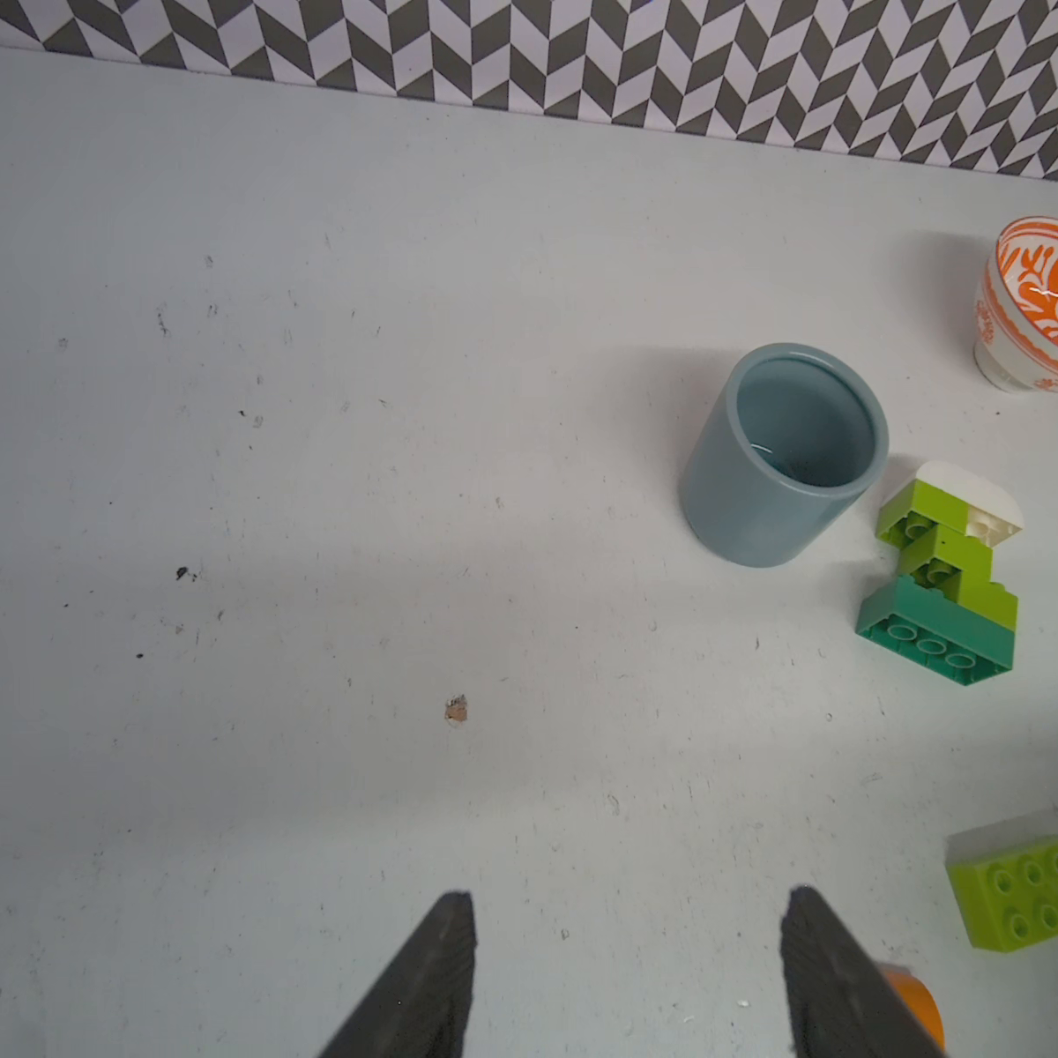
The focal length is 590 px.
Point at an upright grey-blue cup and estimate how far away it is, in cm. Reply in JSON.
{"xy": [738, 514], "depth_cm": 27.3}
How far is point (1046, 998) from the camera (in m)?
0.258
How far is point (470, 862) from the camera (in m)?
0.234
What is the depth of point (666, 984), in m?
0.232
